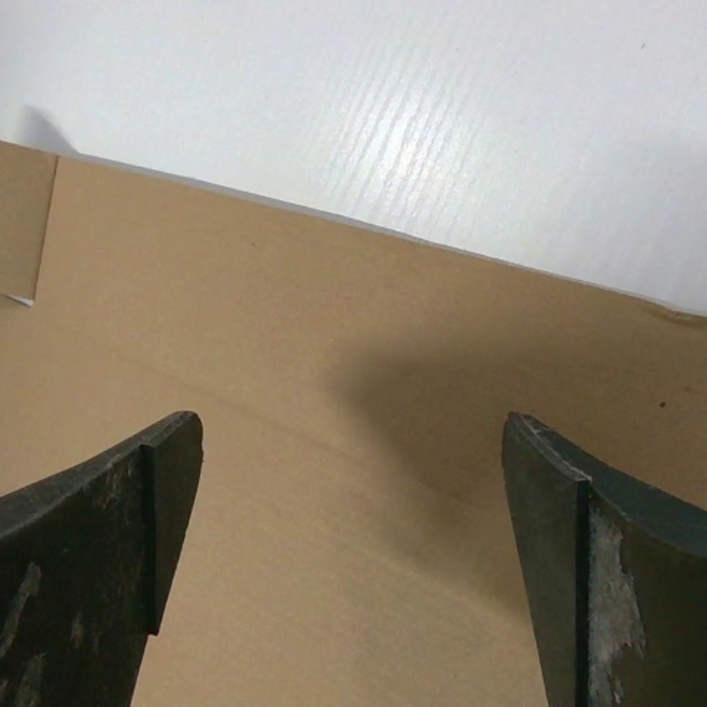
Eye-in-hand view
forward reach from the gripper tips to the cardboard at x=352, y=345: 1.2 in
